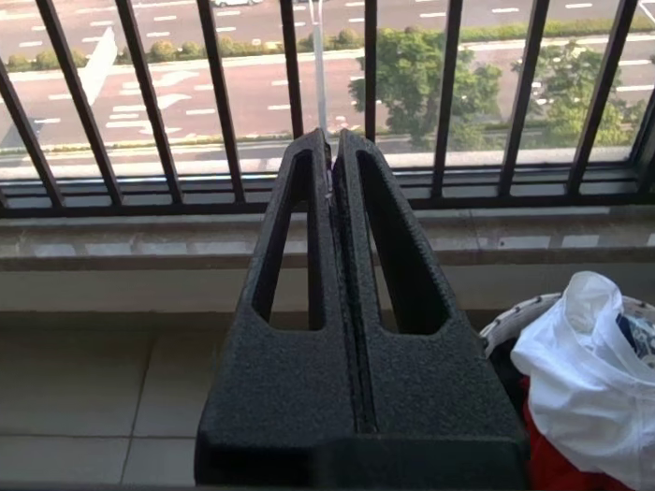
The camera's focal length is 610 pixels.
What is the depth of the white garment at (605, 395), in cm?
67.9
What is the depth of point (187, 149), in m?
1.035
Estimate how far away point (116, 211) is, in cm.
103.3
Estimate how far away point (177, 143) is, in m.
1.026
